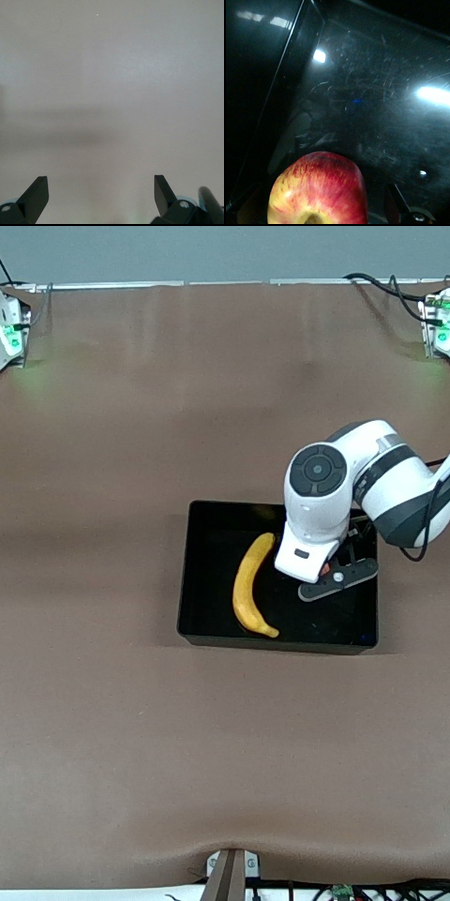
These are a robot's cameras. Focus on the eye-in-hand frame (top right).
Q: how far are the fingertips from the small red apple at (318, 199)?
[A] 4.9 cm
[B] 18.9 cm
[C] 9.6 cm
[A] 4.9 cm
